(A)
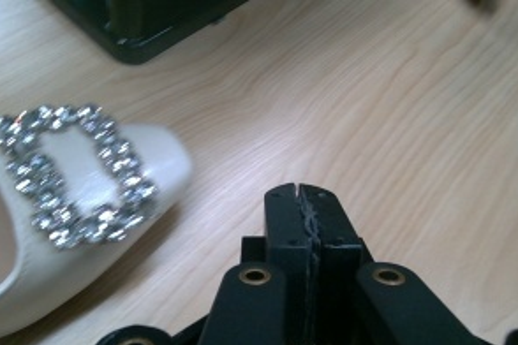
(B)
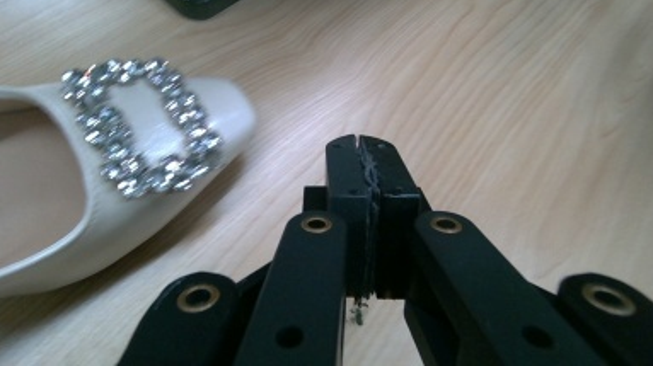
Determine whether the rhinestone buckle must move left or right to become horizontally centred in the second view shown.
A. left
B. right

B

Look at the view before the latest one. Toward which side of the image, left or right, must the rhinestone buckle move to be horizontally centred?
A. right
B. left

A

